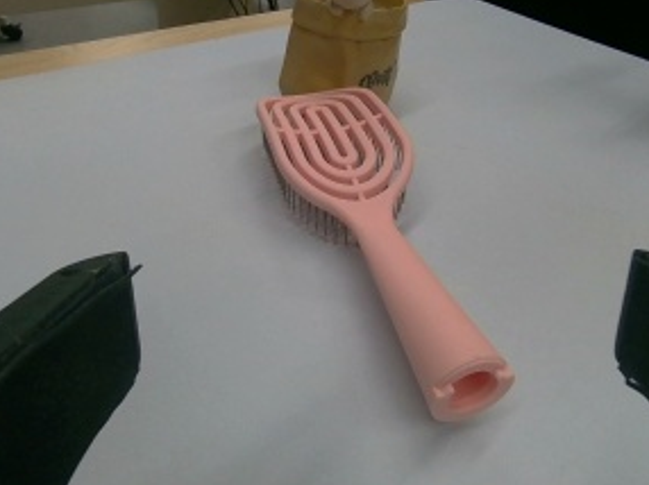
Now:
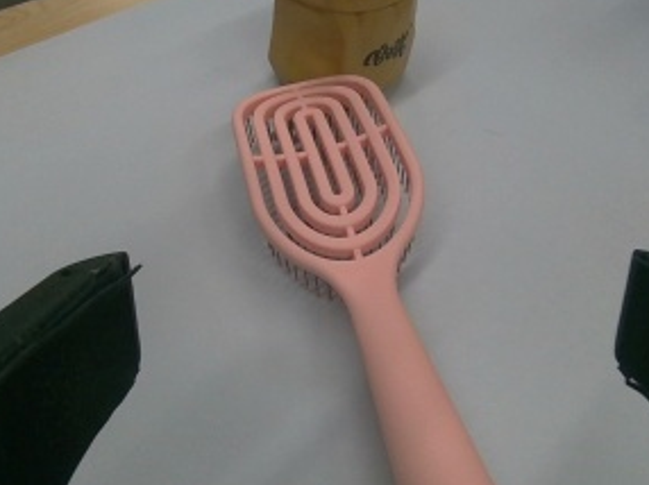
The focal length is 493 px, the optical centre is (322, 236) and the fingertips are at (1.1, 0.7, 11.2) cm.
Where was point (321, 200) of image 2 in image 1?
[331, 160]
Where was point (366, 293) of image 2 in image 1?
[370, 224]
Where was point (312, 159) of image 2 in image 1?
[322, 135]
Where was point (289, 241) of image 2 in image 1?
[306, 182]
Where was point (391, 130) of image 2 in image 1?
[386, 116]
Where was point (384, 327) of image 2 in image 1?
[387, 242]
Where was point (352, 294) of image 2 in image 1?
[358, 224]
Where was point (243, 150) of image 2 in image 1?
[268, 125]
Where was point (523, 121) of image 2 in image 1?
[487, 141]
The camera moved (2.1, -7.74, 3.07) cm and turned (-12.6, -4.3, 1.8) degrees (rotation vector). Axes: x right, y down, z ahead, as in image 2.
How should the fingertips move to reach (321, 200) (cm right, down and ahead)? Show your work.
Match in image 1: (331, 160)
Lens distortion: small
Corrected for the turn = (331, 160) rotated by (12.6, 4.3, -1.8) degrees = (366, 42)
Parallax in y = 42 − 200 = -158 px
Pixels from centre = 42 − 236 = -194 px
Depth = (focal length × move down − pixels from centre × move ahead) / parallax = (493 × (-7.74) − (-194) × 3.07) / (-158) = (-3815.82 − (-595.58)) / (-158) = -3220.24 / (-158) = 20.4 cm
Right of the camera = (x − centre x) × depth / focal length = (321 − 322) × 20.4 / 493 = 0.0 cm
Down from the camera = (y − centre y) × depth / focal length = (200 − 236) × 20.4 / 493 = -1.5 cm
Offset = (right, down, depth) − fingertips = (0.0, -1.5, 20.4) − (1.1, 0.7, 11.2) = (-1.1, -2.2, 9.2) cm
Between the fingers? no
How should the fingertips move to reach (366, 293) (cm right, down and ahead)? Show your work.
Match in image 1: (370, 224)
Lens distortion: small
Corrected for the turn = (370, 224) rotated by (12.6, 4.3, -1.8) degrees = (408, 110)
Parallax in y = 110 − 293 = -183 px
Pixels from centre = 110 − 236 = -126 px
Depth = (focal length × move down − pixels from centre × move ahead) / parallax = (493 × (-7.74) − (-126) × 3.07) / (-183) = (-3815.82 − (-386.82)) / (-183) = -3429 / (-183) = 18.7 cm
Right of the camera = (x − centre x) × depth / focal length = (366 − 322) × 18.7 / 493 = 1.7 cm
Down from the camera = (y − centre y) × depth / focal length = (293 − 236) × 18.7 / 493 = 2.2 cm
Offset = (right, down, depth) − fingertips = (1.7, 2.2, 18.7) − (1.1, 0.7, 11.2) = (0.6, 1.5, 7.5) cm
Between the fingers? no
